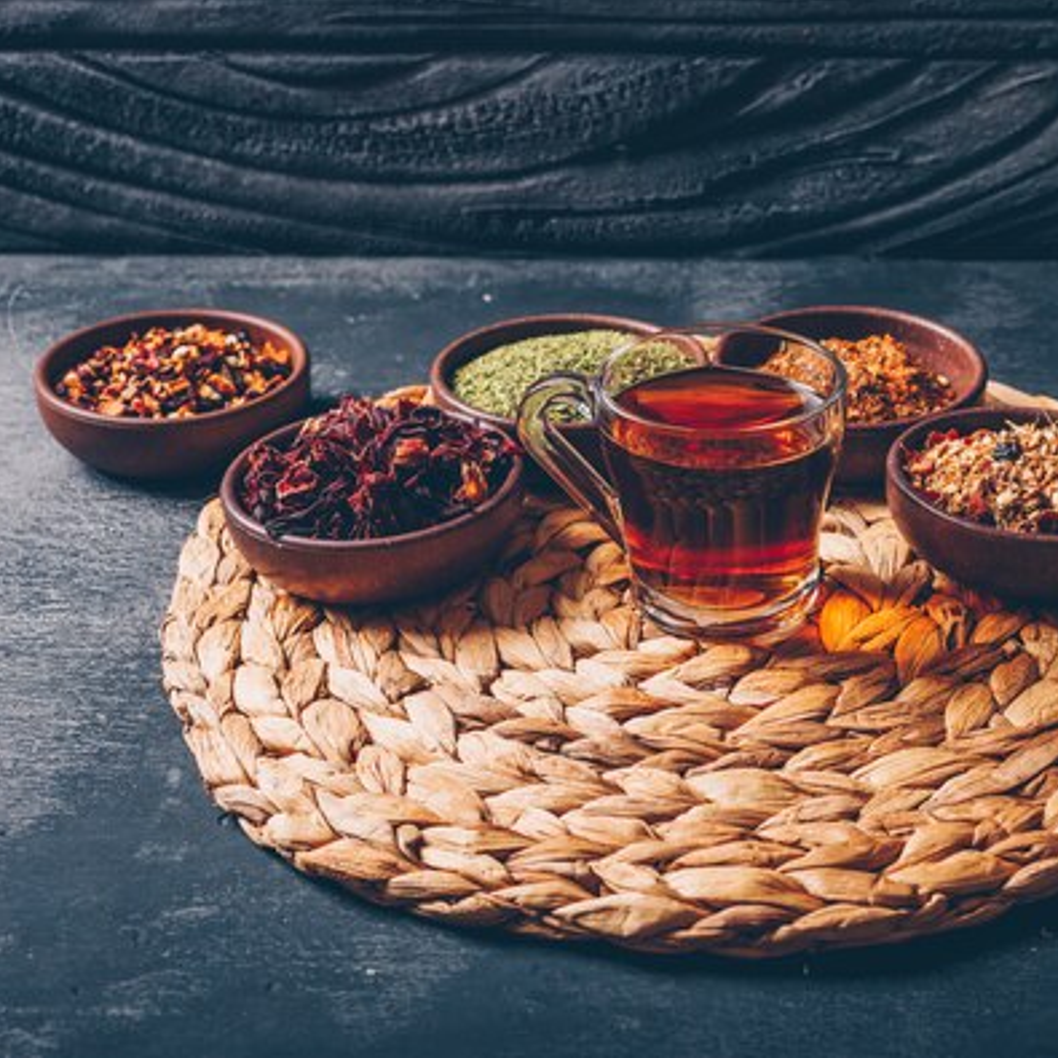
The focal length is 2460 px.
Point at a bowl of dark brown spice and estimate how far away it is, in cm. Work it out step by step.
Position in the image: (373, 502)
Opposite edges: (226, 518), (523, 486)
Apparent size = sqrt((523 - 226)^2 + (518 - 486)^2) = 299 px
Actual size: about 9.4 cm
Depth = focal length * actual size / apparent size = 2460 * 9.4 / 299 = 77.3 cm
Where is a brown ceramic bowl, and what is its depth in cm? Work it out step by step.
Position in the image: (373, 555)
Opposite edges: (237, 545), (504, 539)
Apparent size = sqrt((504 - 237)^2 + (545 - 539)^2) = 267 px
Actual size: about 8.3 cm
Depth = focal length * actual size / apparent size = 2460 * 8.3 / 267 = 76.5 cm
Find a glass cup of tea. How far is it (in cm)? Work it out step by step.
Position in the image: (705, 470)
Opposite edges: (636, 341), (791, 628)
Apparent size = sqrt((791 - 636)^2 + (628 - 341)^2) = 326 px
Actual size: about 10.2 cm
Depth = focal length * actual size / apparent size = 2460 * 10.2 / 326 = 77.0 cm
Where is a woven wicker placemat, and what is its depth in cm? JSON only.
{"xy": [727, 735], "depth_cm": 72.9}
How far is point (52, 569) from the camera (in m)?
0.838
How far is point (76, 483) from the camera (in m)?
0.890
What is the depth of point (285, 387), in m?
0.890
